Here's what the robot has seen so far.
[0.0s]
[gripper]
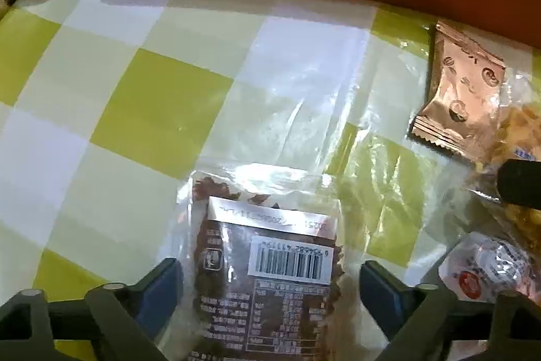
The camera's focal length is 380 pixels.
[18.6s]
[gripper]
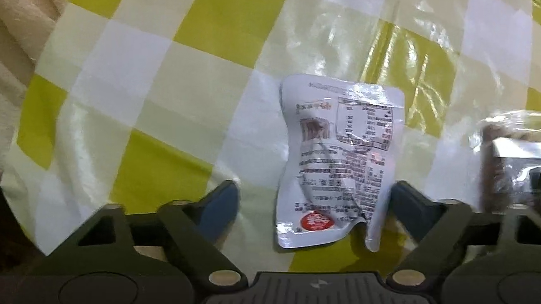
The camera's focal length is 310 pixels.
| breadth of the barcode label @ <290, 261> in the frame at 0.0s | 1.5 centimetres |
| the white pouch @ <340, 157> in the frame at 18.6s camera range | 15.4 centimetres |
